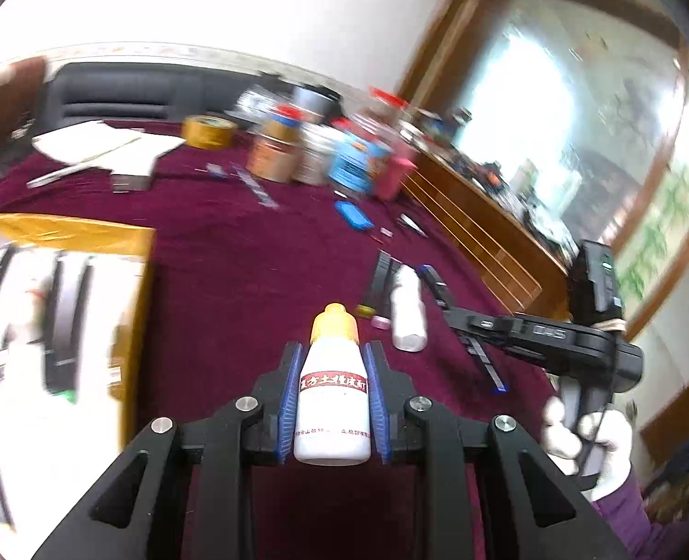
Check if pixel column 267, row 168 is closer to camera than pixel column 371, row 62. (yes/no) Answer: yes
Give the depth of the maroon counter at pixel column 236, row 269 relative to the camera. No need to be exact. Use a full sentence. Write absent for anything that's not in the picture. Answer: Seen from the camera, the maroon counter at pixel column 236, row 269 lies at a depth of 11 inches.
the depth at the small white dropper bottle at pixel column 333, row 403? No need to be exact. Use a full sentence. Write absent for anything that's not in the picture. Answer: Seen from the camera, the small white dropper bottle at pixel column 333, row 403 lies at a depth of 3 inches.
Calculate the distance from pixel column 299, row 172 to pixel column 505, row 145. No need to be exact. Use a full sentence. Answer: The distance of pixel column 299, row 172 from pixel column 505, row 145 is about 47 inches.
